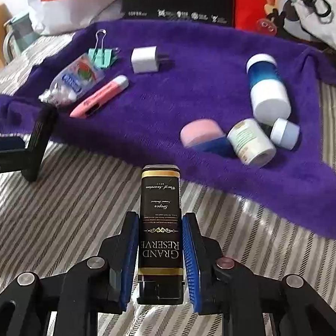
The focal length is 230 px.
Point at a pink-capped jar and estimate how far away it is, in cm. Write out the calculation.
Pixel: (202, 134)
Opposite edges: (181, 130), (228, 140)
Size in the image = √((228 - 181)² + (140 - 130)²) = 48 px
Actual size ≈ 3.9 cm
Depth = focal length · actual size / size in the image = 230 · 3.9 / 48 = 18.7 cm
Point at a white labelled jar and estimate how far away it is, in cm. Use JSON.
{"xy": [250, 141], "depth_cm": 16.1}
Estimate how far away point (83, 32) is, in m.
0.309
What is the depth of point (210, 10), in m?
0.309
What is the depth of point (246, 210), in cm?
16.3
